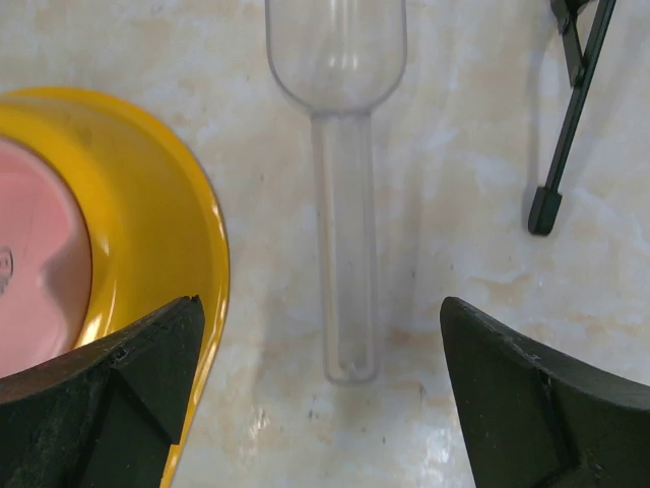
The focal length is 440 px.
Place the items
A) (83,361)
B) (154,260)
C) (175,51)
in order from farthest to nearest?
(175,51)
(154,260)
(83,361)

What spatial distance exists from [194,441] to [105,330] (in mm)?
72

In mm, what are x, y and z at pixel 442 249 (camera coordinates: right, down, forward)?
(56, 3, 208)

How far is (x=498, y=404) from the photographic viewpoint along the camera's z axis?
100 mm

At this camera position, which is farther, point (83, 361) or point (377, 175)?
point (377, 175)

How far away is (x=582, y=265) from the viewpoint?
0.657 ft

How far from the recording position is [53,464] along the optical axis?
0.070m

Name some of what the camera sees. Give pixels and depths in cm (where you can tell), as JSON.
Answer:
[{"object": "yellow double bowl", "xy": [175, 214], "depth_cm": 20.4}, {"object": "clear plastic scoop", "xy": [343, 203]}]

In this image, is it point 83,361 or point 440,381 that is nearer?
point 83,361

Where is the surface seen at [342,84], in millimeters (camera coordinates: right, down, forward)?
(9, -81, 225)

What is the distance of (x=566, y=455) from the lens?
0.235ft

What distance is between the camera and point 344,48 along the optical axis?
0.746ft

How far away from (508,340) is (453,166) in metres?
0.126

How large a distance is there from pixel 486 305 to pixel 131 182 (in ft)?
0.556

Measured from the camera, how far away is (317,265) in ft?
0.698

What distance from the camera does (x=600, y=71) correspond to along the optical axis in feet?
0.696

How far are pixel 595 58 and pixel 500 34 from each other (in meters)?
0.065

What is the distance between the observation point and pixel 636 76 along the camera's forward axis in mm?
210
